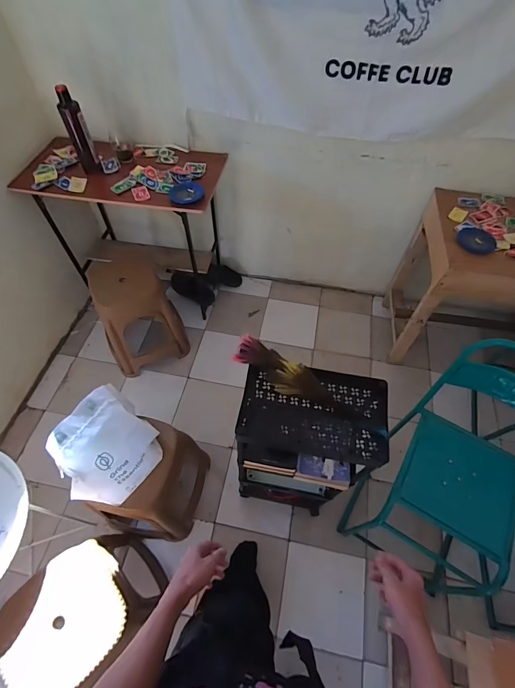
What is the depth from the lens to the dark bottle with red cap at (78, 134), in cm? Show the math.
Edges: (59, 84), (94, 173)
Actual size across the line of sight ≈ 34.9 cm
Apparent size = √((94 − 59)² + (173 − 84)²) = 96 px
Focal length ≈ 340 px
Distance from the camera = focal length × actual size ÷ apparent size = 340 × 34.9 ÷ 96 = 123.6 cm
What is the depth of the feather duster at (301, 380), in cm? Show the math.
Edges: (237, 350), (387, 432)
Actual size across the line of sight ≈ 39.1 cm
Apparent size = √((387 − 237)² + (432 − 350)²) = 171 px
Distance from the camera = focal length × actual size ÷ apparent size = 340 × 39.1 ÷ 171 = 77.7 cm
